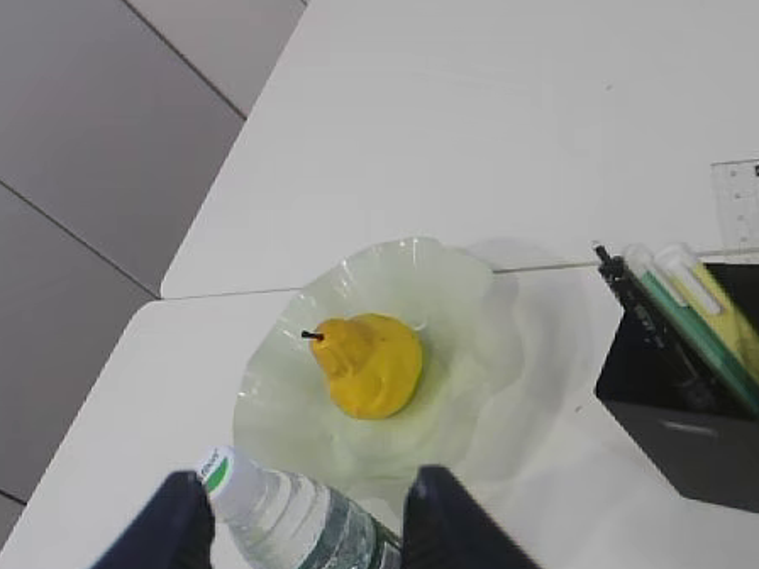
The forward offset of the bottle from the gripper's fingertips along the gripper's axis is 9 in.
The gap between the jaw tips and the yellow pear is about 17 in.
In the plane normal to the approach direction, the tool must move to align with the bottle by 0 in right and 8 in down.
